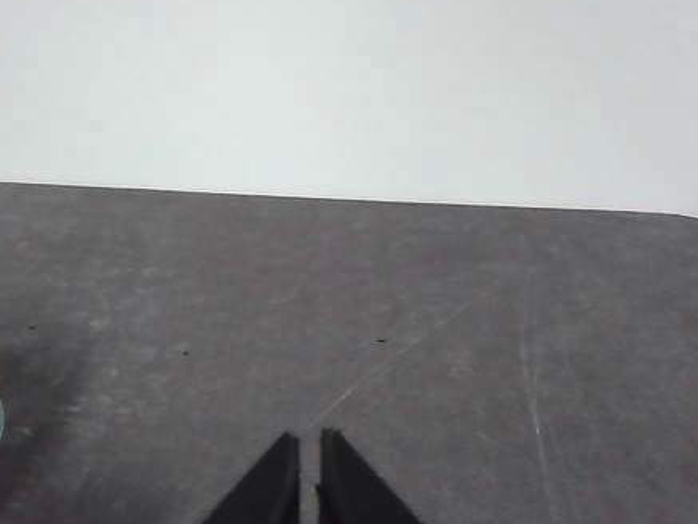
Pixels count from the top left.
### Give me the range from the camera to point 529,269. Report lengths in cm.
60.8 cm

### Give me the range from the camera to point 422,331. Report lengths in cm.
49.2 cm

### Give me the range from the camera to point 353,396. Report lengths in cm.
41.0 cm

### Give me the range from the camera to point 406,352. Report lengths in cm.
46.2 cm

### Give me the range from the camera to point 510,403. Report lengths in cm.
42.0 cm

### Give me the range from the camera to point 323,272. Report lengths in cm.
56.5 cm

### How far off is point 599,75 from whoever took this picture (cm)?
69.6 cm

